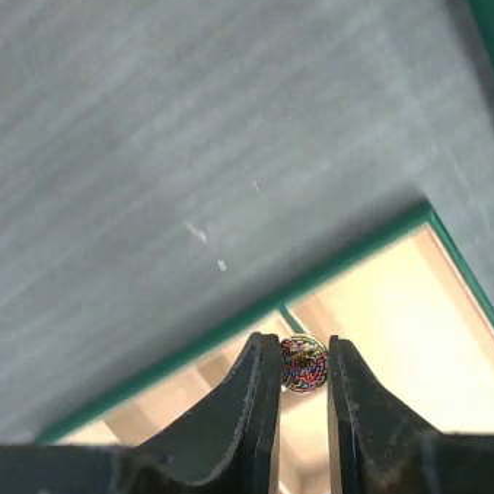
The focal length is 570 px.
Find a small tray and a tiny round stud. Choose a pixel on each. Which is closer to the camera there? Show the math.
Small tray: pixel (351, 261), depth: about 21.5 cm
Tiny round stud: pixel (303, 363), depth: about 14.9 cm
Comparison: 14.9 < 21.5
Answer: tiny round stud
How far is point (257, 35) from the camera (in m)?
0.21
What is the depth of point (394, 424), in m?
0.09
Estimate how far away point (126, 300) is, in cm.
25.0
